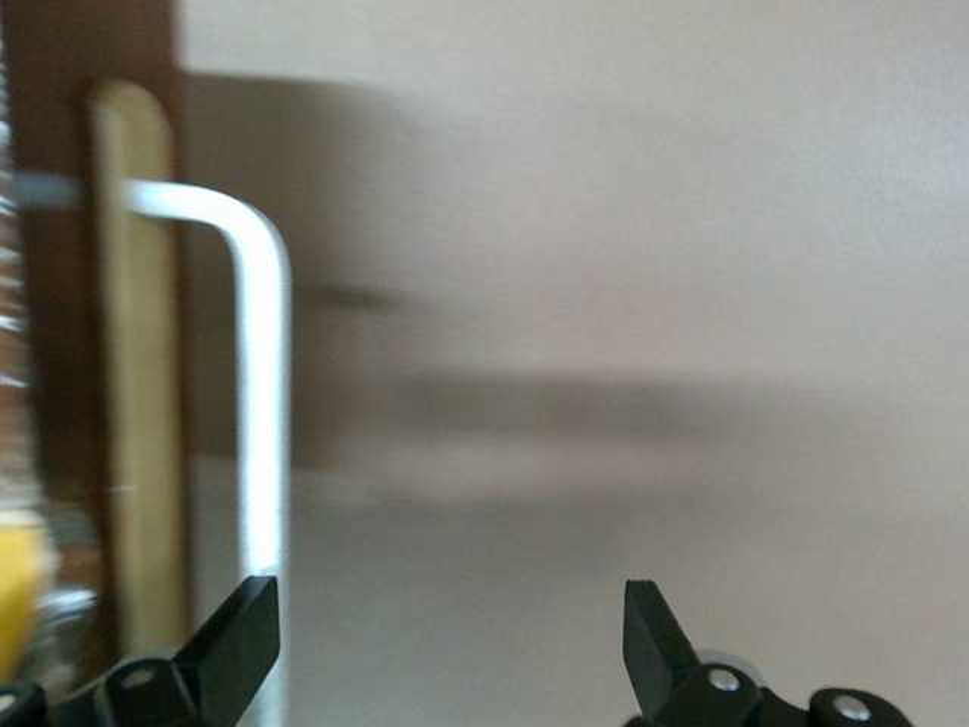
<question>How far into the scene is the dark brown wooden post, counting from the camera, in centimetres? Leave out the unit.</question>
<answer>15.9</answer>
